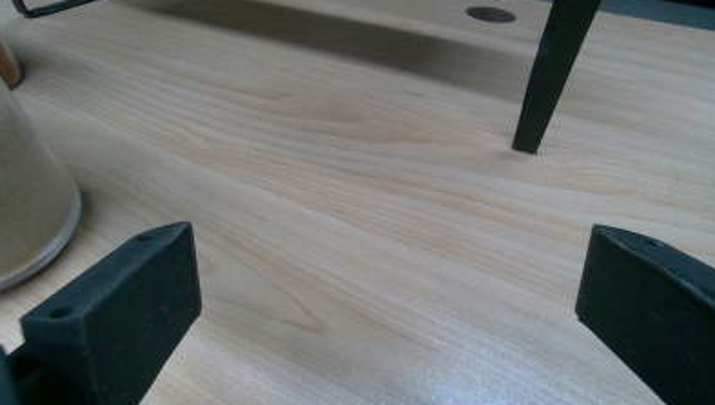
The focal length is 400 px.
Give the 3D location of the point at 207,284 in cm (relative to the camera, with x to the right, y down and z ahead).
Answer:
(-4.2, 2.3, 11.0)

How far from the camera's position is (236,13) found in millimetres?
267

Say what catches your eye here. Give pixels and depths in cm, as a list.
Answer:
- pale jar [4,215]: 9.5 cm

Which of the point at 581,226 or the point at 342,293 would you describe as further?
the point at 581,226

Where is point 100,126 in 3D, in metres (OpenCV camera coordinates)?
(-0.106, -0.032, 0.161)

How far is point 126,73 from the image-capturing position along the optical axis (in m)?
0.196

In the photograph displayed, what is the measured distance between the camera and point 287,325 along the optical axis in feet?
0.337

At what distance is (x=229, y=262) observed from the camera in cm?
11.6

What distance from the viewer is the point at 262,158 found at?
0.503ft

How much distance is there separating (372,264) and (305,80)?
0.120m

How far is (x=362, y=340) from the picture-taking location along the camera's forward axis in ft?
0.333

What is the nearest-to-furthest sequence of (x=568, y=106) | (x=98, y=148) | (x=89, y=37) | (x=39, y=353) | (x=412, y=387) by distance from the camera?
(x=39, y=353) < (x=412, y=387) < (x=98, y=148) < (x=568, y=106) < (x=89, y=37)

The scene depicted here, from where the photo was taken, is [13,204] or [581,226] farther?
[581,226]

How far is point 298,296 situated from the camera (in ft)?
0.359

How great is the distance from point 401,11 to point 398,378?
0.870 ft

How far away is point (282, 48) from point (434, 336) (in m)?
0.190

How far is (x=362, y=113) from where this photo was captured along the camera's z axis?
7.19 inches

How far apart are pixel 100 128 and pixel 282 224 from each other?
3.73 inches
